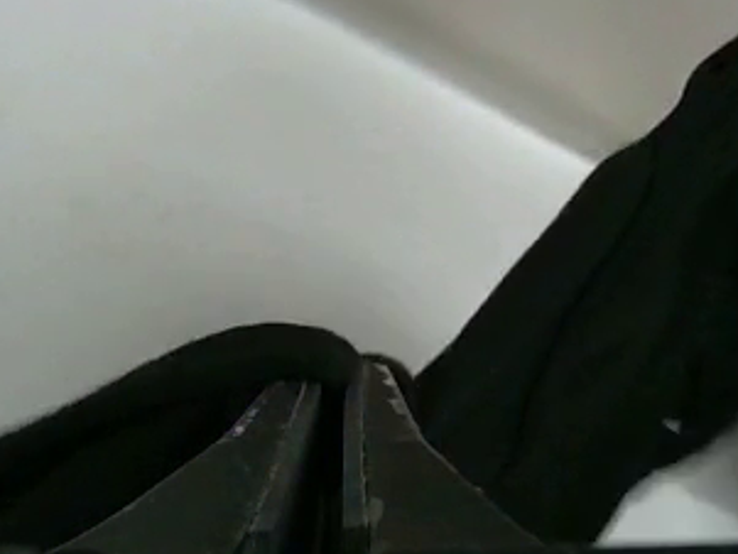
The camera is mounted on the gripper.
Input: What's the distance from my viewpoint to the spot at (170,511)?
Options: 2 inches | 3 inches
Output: 3 inches
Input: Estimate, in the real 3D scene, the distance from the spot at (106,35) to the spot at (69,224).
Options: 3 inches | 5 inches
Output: 5 inches
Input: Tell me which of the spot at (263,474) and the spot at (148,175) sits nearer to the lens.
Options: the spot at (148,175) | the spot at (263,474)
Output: the spot at (263,474)
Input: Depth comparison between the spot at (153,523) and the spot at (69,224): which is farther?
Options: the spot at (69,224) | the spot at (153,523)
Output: the spot at (69,224)
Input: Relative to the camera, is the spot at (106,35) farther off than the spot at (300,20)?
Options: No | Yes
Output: No
